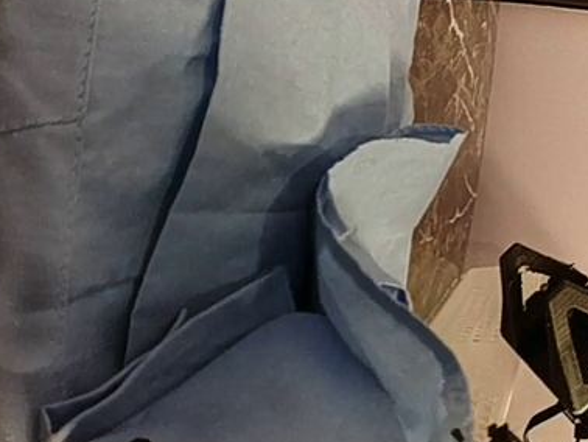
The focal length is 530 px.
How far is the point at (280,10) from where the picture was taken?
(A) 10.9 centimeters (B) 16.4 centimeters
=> (B)
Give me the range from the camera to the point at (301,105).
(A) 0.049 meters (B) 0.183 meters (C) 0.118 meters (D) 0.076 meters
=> (B)
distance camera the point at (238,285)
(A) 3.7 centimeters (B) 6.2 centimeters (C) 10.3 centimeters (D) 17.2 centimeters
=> (D)
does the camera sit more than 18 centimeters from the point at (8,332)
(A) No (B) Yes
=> (A)
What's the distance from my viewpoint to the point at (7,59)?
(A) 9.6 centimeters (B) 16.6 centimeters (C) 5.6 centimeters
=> (A)
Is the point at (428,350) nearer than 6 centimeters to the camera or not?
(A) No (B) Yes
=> (A)
